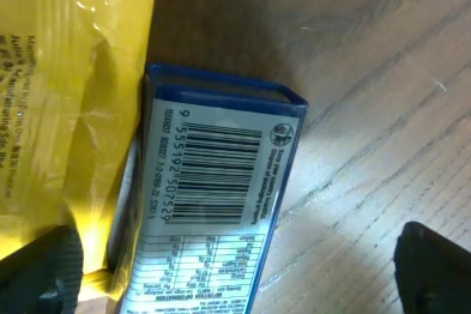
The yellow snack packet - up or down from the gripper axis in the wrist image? Up
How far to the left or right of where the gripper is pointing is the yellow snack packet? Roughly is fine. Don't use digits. Left: two inches
